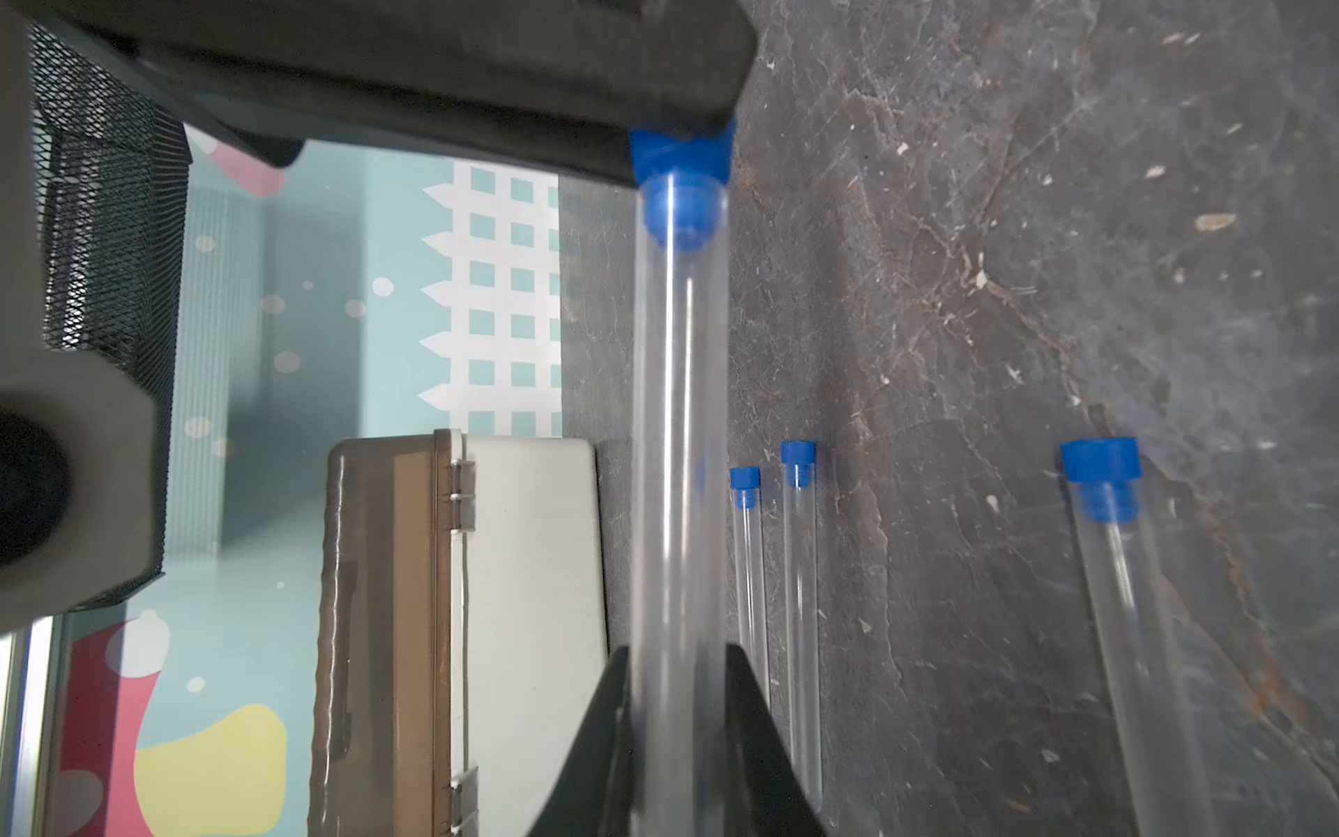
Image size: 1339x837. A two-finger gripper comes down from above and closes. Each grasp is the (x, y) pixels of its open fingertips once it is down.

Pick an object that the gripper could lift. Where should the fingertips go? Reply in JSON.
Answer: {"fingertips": [[1030, 477], [1206, 482]]}

